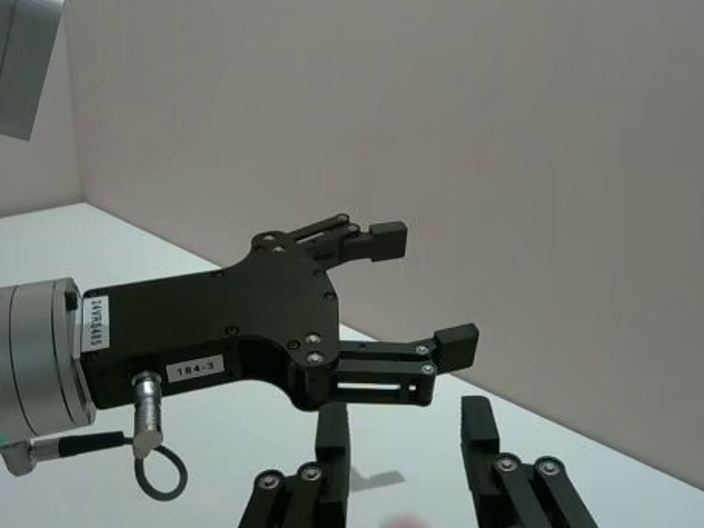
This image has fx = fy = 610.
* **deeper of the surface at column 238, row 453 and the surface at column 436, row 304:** The surface at column 436, row 304
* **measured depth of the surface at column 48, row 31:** 0.147 metres
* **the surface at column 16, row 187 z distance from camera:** 0.819 metres
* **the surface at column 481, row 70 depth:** 0.422 metres
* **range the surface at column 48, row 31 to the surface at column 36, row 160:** 0.765 metres
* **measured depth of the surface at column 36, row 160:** 0.824 metres
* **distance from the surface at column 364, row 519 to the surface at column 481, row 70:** 0.311 metres
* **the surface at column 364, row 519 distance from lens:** 0.380 metres
